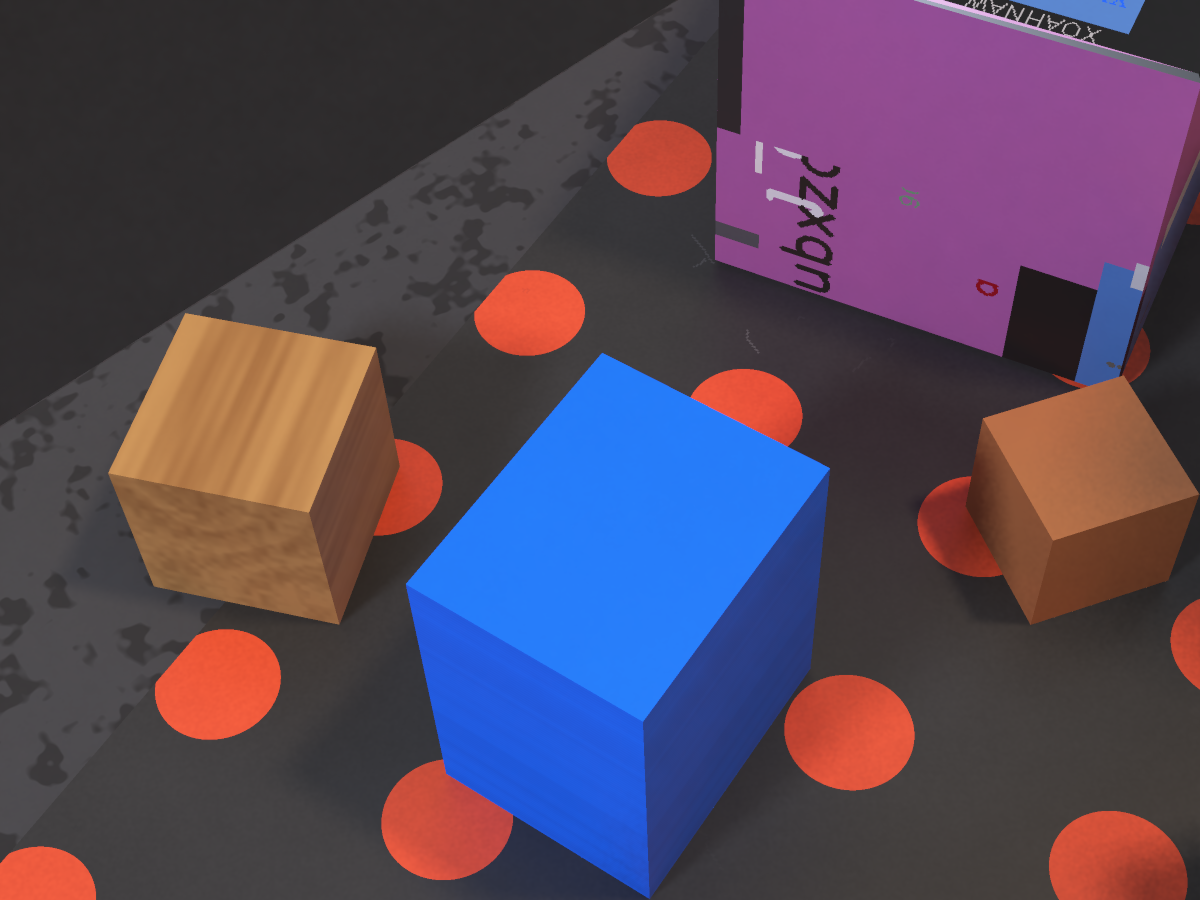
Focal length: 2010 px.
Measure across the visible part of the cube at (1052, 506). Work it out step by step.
True size ≈ 3.4 cm
Opposite edges: (979, 530), (1180, 465)
Size in the image = √((1180 − 979)² + (530 − 465)²) = 211 px
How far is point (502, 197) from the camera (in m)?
0.365
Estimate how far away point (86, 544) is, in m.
0.323
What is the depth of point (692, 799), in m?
0.279
